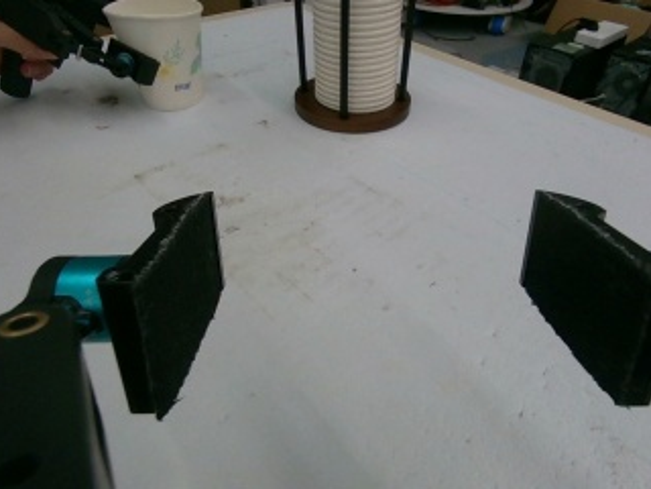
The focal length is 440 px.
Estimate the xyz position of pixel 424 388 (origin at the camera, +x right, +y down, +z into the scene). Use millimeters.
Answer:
(45, 65, 198)

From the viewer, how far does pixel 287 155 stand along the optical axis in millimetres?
346

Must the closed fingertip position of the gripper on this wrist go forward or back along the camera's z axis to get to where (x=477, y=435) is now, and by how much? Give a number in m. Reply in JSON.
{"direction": "forward", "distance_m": 0.070}

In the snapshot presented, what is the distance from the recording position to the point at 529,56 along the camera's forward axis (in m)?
1.468

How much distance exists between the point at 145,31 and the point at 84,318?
1.133 feet

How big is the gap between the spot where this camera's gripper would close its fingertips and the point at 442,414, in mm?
109

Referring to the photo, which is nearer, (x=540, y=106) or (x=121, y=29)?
(x=121, y=29)

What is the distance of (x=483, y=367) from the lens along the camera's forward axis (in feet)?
0.673

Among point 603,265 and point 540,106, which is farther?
point 540,106

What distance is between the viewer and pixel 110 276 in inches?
2.92

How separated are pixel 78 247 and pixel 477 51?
2.636 metres

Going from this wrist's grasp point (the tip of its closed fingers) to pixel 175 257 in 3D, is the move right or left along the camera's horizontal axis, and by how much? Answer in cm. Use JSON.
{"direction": "left", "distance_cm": 4.1}

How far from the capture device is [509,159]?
34.3 centimetres

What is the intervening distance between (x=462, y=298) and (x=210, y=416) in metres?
0.139

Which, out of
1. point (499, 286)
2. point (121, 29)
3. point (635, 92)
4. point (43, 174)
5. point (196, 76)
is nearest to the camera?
point (499, 286)

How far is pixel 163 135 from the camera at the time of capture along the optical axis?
37.2cm

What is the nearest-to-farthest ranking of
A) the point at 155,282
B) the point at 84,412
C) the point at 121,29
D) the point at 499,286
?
the point at 84,412 < the point at 155,282 < the point at 499,286 < the point at 121,29

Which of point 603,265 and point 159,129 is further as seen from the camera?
point 159,129

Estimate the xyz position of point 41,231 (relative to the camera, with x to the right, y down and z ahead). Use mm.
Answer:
(-178, -8, 281)

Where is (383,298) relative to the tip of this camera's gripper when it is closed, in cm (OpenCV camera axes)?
(1.9, 2.3, 12.5)

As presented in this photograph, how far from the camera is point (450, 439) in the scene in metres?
0.181

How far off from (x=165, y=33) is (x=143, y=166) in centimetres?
11.3

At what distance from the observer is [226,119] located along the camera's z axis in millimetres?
393

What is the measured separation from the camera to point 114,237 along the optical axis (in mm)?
276

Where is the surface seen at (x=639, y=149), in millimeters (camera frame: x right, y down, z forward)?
(259, -78, 354)

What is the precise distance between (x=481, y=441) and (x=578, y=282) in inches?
4.63

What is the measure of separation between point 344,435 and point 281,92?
0.344m
